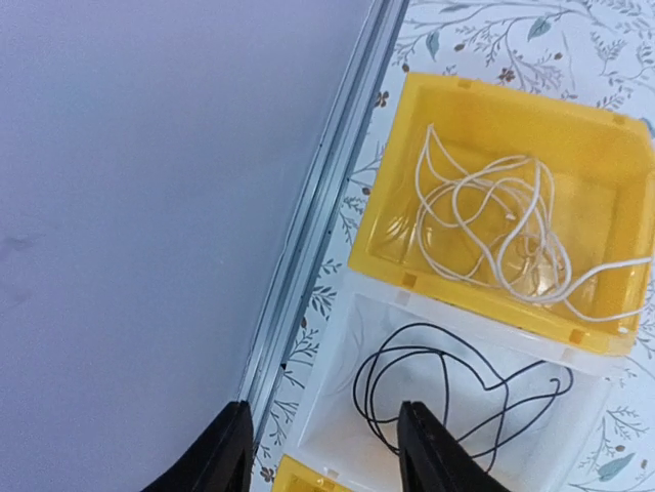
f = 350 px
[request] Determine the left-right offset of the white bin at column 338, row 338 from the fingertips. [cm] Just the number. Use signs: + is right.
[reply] 0.7
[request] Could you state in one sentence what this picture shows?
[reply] The picture shows cables lying in open plastic bins on a floral-patterned surface, beside a large pale panel.
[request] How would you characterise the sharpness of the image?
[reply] Slightly soft and grainy.
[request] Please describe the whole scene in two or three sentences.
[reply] Open plastic bins, some yellow and one white, stand in a row on a surface with a floral pattern. One yellow bin holds a tangled white cable, and the white bin holds a loosely coiled black cable. A plain, pale panel with a metallic edge fills the left side, and two dark gripper fingers appear at the bottom.
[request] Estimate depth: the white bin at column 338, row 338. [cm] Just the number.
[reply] 18.1
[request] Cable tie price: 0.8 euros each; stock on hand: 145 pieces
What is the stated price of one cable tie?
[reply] Each cable tie costs 0.8 euros.
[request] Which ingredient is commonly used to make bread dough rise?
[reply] Yeast.
